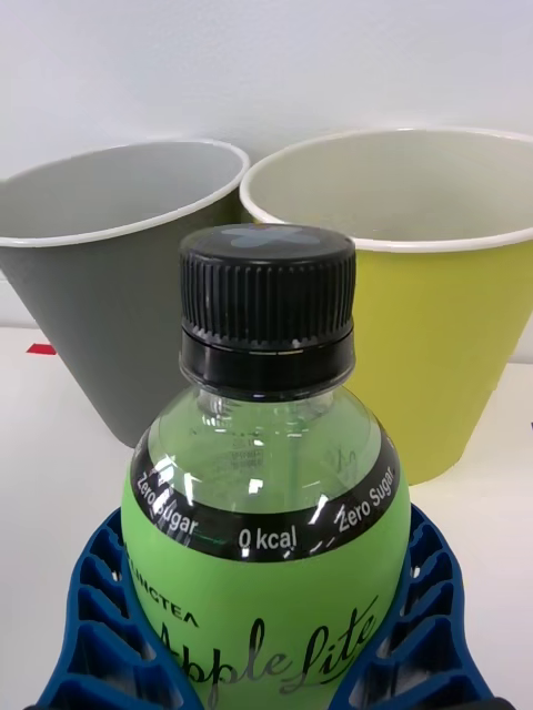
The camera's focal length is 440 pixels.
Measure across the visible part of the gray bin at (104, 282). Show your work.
Real size ≈ 27.3 cm
Opposite edges: (124, 146), (124, 443)
Apparent size = 443 − 146 = 297 px
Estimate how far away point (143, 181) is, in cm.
40.0
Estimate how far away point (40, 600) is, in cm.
31.7
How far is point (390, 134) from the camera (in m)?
0.34
